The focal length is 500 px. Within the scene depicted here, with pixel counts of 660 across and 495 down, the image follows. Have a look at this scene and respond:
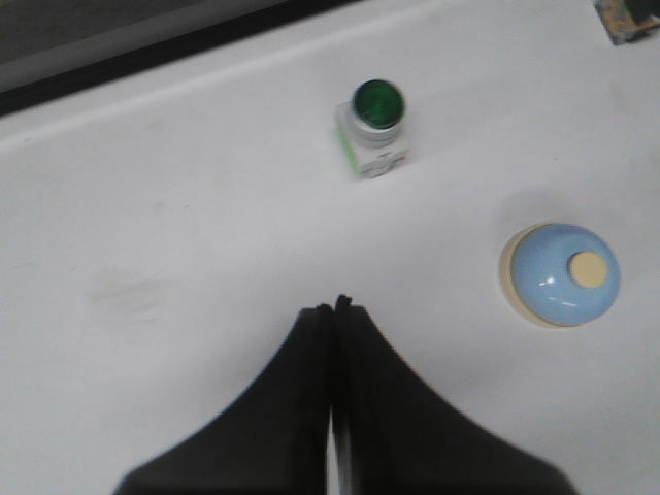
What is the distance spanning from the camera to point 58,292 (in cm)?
29.1

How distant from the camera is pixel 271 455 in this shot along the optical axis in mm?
61

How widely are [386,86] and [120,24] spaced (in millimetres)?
146

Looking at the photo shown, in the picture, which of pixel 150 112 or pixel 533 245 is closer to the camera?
pixel 533 245

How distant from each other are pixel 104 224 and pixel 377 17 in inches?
8.46

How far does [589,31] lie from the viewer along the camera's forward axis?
0.338m

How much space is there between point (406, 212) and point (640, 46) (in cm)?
19.5

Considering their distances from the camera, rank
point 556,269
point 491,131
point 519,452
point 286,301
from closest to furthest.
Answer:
point 519,452 < point 556,269 < point 286,301 < point 491,131

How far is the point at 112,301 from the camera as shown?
0.292 meters

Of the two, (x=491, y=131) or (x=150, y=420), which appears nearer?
(x=150, y=420)

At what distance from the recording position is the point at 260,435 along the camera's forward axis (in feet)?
0.218

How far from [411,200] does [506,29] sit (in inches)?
5.22

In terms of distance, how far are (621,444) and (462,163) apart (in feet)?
0.614

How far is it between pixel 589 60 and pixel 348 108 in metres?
0.183

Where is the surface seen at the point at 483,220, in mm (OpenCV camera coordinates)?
(94, -3, 313)

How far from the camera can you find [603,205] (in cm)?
31.8

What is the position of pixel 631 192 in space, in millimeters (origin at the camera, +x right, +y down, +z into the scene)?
(189, -20, 320)

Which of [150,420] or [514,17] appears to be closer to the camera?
[150,420]

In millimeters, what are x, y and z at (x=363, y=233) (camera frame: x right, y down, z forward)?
(20, 5, 308)

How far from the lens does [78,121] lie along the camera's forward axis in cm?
30.9

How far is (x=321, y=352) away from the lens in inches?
3.80

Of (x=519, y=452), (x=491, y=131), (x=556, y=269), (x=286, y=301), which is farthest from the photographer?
(x=491, y=131)

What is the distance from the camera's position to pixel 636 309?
0.307 metres
